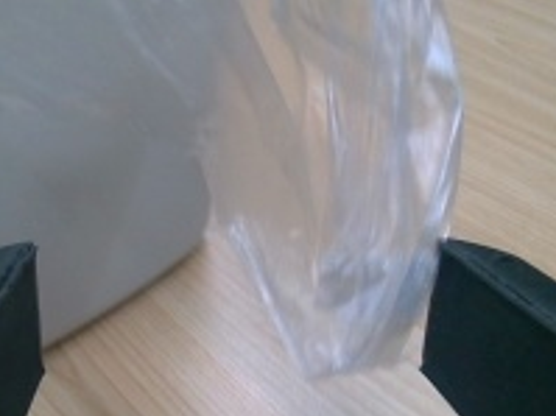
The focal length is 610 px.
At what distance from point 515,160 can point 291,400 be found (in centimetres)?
15.9

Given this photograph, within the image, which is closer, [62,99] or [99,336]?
[62,99]

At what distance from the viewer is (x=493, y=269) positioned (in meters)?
0.10

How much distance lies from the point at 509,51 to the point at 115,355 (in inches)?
10.74

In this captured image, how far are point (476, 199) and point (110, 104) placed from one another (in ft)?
0.54

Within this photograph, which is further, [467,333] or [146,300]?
[146,300]

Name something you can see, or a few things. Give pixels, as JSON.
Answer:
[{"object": "bag", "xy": [353, 188]}]

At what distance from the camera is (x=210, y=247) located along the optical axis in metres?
0.23

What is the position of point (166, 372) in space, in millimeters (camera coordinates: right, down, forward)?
(-35, 52, 186)

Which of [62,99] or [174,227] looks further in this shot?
[174,227]

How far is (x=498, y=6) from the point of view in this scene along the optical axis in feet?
1.28

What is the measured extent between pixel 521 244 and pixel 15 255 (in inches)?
8.14

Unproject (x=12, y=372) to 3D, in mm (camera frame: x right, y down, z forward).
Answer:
(-38, 24, 81)

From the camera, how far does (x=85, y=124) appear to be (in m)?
0.15

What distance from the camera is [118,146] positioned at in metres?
0.17

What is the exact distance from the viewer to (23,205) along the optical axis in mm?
153

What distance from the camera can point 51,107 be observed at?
0.14 m

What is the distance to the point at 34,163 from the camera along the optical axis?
0.15 metres
